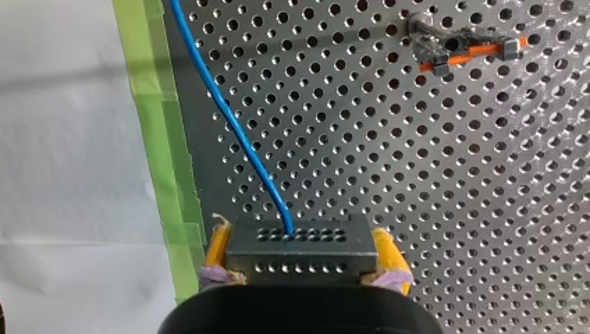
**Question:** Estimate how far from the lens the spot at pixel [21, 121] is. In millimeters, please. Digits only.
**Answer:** 400

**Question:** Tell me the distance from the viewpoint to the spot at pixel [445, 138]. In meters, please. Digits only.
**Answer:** 0.341

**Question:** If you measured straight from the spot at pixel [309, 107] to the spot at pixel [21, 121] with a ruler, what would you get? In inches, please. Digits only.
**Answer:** 10.9

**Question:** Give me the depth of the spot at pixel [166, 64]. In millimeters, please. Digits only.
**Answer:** 349

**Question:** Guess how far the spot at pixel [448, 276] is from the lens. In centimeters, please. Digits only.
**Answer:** 39.4

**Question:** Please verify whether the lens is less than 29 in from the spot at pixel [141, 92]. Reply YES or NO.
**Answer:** YES

